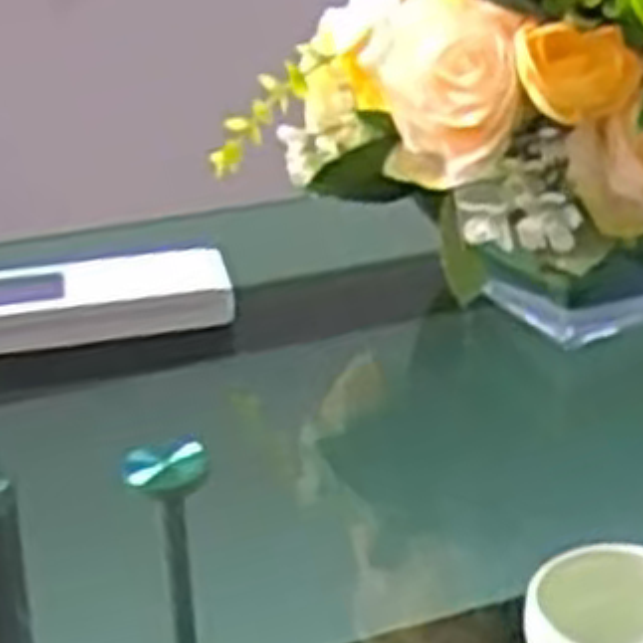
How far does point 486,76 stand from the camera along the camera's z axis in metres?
0.54

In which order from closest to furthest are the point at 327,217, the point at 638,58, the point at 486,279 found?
the point at 638,58, the point at 486,279, the point at 327,217

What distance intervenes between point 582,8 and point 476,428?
9.20 inches

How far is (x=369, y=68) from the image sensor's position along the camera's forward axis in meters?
0.57

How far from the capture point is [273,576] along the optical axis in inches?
28.00

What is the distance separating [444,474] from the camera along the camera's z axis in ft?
2.25

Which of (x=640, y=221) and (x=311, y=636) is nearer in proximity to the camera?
(x=640, y=221)

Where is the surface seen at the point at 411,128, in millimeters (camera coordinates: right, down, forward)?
(36, -78, 565)

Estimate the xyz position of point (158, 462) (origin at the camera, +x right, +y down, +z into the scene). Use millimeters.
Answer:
(-64, 55, 570)

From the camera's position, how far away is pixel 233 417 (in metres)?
0.75

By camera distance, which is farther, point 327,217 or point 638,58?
point 327,217

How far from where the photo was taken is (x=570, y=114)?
542 millimetres

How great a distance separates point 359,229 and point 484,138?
23.1 centimetres

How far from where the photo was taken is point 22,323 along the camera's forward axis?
65.9cm

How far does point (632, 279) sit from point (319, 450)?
18.0 cm

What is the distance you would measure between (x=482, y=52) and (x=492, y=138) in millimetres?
34

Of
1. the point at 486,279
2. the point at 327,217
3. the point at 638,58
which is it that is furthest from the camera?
the point at 327,217

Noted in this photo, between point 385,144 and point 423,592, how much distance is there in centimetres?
22.7

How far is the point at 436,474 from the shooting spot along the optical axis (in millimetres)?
690

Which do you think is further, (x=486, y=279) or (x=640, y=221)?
(x=486, y=279)

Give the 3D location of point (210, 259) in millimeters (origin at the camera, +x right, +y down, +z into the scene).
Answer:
(-55, -31, 706)

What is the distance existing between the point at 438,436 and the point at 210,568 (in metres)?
0.13

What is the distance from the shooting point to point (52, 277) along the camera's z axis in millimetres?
676
